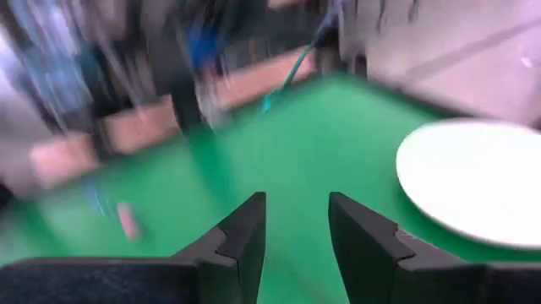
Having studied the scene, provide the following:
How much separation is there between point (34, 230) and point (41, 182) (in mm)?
120

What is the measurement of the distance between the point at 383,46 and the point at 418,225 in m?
2.910

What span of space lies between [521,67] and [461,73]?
0.384 m

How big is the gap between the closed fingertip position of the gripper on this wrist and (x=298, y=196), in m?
0.269

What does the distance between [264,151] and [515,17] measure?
3.565 meters

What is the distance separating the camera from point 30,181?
0.511 m

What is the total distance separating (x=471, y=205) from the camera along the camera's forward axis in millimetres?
302

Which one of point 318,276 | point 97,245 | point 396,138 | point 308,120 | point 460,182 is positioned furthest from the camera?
point 308,120

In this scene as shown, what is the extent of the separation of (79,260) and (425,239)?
32.7 cm

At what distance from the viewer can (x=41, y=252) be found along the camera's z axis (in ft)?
1.261

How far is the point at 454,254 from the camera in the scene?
0.890ft

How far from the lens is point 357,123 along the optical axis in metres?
0.475

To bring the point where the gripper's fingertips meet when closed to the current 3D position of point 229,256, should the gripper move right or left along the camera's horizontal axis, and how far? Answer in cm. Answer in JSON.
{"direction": "left", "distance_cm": 2.0}

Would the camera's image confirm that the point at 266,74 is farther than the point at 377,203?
Yes

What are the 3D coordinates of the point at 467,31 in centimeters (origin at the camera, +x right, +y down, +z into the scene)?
(192.0, -119.6, 265.1)

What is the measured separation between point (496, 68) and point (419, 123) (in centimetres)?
228.9

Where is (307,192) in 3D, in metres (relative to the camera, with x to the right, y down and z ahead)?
(0.049, 0.053, 0.376)

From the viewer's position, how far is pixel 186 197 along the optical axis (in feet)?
1.367

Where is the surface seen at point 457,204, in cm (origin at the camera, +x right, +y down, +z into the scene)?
(21.0, 5.8, 30.7)

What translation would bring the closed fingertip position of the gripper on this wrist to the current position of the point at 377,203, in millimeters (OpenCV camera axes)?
(120, 43, 229)

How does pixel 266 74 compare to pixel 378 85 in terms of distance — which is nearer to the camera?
pixel 378 85

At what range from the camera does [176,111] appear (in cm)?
55.5

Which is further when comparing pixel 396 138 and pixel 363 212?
pixel 396 138

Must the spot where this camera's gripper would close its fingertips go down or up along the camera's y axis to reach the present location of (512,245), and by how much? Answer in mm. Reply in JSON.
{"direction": "down", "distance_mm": 63}

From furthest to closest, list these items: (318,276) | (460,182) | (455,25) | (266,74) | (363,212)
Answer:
(455,25), (266,74), (460,182), (318,276), (363,212)

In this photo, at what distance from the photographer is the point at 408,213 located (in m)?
0.318

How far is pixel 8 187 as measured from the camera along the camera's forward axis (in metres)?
0.492
